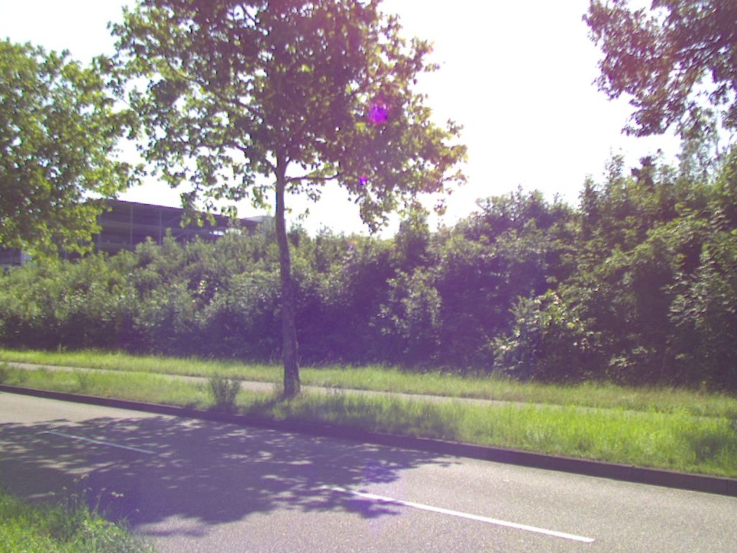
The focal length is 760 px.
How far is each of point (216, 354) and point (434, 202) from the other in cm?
1780

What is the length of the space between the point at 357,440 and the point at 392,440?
69 centimetres

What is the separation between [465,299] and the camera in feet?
87.4

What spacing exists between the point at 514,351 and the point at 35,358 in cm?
2537

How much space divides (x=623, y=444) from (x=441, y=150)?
695cm

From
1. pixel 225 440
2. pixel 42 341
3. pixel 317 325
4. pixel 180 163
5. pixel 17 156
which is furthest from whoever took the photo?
pixel 42 341

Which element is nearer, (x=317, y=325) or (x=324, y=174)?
(x=324, y=174)

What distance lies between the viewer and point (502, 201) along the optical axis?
105ft

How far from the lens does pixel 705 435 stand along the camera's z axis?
9611 mm

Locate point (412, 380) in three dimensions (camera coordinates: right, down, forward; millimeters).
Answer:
(1227, 2864, 21431)

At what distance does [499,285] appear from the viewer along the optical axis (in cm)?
2791

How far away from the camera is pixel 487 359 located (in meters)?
24.4

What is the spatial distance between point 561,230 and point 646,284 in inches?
291

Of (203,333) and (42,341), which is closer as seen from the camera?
(203,333)

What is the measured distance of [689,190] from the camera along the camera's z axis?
89.9ft

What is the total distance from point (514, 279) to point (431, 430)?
16615 mm

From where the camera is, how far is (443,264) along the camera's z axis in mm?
29493

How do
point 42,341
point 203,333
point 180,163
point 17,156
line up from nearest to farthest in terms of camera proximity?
point 180,163 → point 17,156 → point 203,333 → point 42,341

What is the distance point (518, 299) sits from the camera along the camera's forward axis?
2613 centimetres

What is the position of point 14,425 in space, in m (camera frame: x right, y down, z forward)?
(-6.02, 2.46, 12.56)

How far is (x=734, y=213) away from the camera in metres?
24.6

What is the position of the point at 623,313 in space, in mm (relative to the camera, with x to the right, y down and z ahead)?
(7746, 1106, 23617)

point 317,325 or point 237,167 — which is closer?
point 237,167
